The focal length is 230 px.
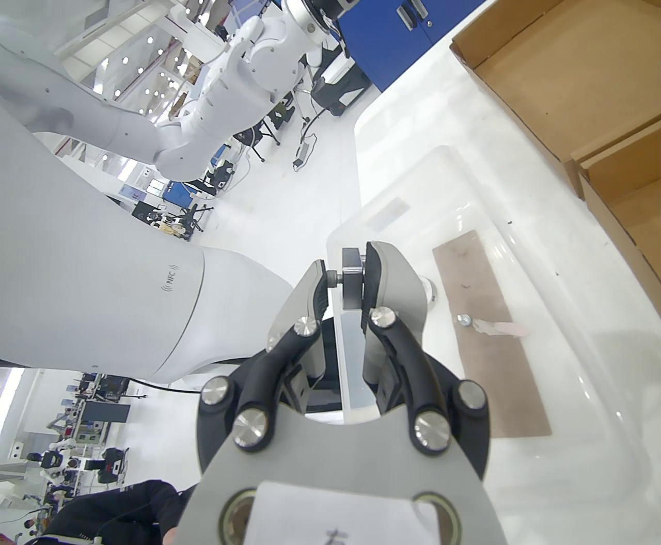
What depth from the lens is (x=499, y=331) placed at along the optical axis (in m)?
0.241

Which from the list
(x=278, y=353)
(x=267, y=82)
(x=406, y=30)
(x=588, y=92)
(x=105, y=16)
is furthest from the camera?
(x=105, y=16)

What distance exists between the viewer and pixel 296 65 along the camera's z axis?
36.8 cm

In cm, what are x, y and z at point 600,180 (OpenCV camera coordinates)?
(20.6, -6.1, 19.0)

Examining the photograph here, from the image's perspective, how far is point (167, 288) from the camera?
307mm

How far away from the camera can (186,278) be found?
12.82 inches

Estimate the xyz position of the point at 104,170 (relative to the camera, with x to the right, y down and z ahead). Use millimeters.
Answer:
(-3684, -1271, 3446)

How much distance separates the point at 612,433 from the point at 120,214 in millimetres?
549

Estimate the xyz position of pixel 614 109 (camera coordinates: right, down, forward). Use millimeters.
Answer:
(272, -150, 235)

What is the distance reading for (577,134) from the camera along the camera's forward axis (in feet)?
0.820

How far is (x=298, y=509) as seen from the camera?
0.045 metres

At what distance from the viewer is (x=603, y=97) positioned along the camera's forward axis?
0.807 ft

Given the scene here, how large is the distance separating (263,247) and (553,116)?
7.413ft

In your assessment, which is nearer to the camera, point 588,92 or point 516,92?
point 588,92

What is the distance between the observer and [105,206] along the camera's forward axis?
0.292 meters

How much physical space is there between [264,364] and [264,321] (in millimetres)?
346

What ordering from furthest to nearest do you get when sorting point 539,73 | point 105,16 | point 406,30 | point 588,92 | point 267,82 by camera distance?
point 105,16 → point 406,30 → point 267,82 → point 539,73 → point 588,92

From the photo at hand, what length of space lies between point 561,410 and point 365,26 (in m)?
1.342

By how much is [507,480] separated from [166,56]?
5.998m

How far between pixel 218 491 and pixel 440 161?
1.304 feet

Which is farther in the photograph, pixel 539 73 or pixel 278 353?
pixel 539 73

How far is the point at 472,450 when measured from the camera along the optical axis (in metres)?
0.058

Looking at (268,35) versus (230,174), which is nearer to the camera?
(268,35)
